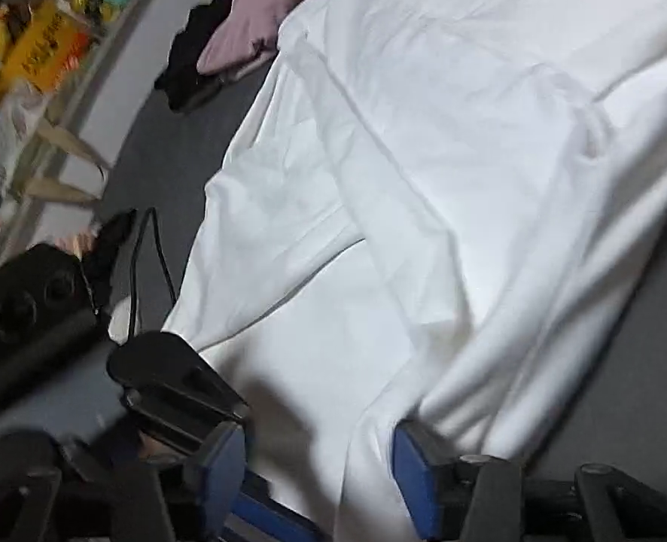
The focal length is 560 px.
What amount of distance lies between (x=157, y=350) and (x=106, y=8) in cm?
113.1

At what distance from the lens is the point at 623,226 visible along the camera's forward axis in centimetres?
16.5

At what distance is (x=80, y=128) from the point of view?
1083 mm

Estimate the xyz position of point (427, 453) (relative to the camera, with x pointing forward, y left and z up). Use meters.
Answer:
(0.112, -0.020, -0.038)

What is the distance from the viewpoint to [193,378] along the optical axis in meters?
0.266

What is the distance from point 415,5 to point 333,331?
9.30 inches

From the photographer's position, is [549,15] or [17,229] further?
[17,229]

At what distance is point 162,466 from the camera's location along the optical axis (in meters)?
0.095

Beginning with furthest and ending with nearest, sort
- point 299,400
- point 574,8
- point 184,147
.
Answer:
point 184,147
point 299,400
point 574,8

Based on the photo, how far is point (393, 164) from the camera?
0.288 meters

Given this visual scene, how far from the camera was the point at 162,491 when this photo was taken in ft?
0.298

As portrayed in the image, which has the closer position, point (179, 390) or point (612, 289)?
point (612, 289)

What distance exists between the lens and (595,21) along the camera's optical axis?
21.9 cm

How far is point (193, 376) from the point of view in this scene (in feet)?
0.874

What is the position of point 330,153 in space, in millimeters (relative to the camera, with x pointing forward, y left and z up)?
(350, 2, 74)

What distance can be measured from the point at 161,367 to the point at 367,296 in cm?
11.1

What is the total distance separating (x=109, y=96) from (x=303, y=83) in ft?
2.763

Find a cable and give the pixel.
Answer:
(135, 269)
